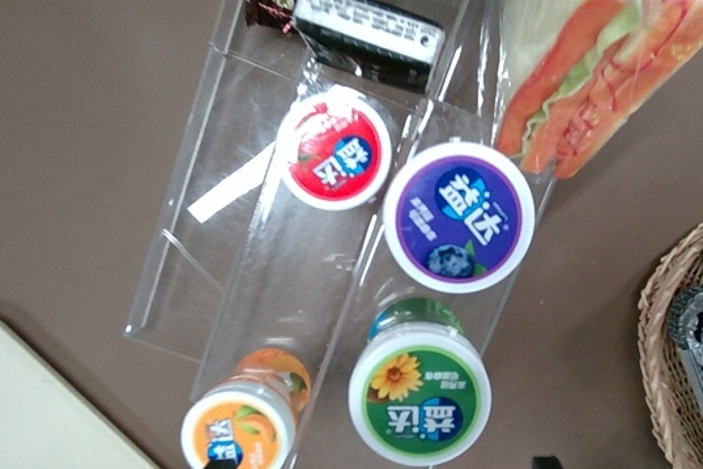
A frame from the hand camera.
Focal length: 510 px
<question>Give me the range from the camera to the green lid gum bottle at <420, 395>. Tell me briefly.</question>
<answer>Close to 191 mm.</answer>
